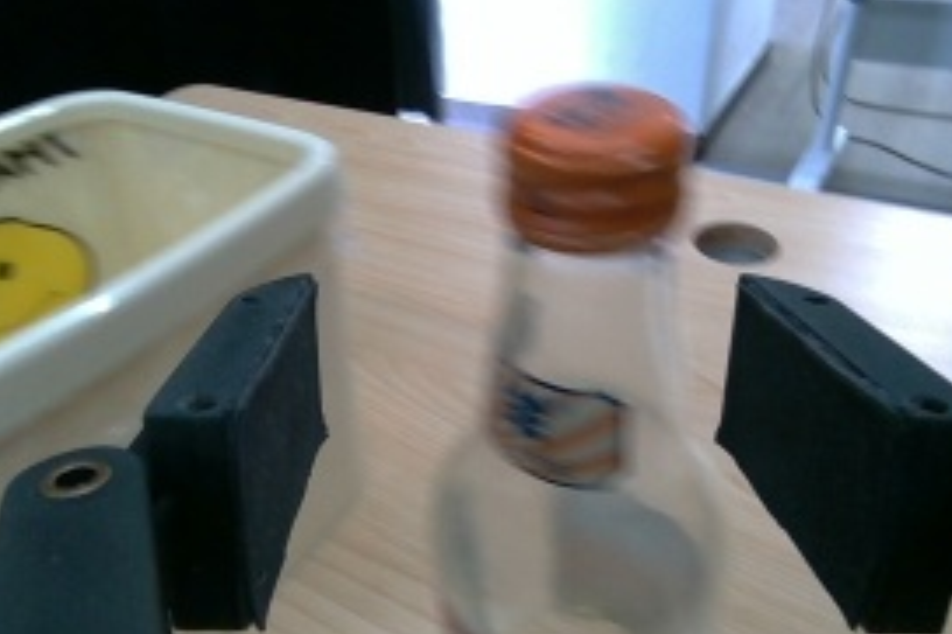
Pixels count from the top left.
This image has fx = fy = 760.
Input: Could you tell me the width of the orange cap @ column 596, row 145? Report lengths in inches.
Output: Somewhere near 0.9 inches.
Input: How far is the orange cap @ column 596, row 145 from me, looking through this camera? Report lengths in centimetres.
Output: 10.6 centimetres from the camera.
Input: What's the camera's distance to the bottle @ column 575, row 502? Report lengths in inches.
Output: Approximately 5.1 inches.
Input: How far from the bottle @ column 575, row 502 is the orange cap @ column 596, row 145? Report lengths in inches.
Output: About 2.4 inches apart.
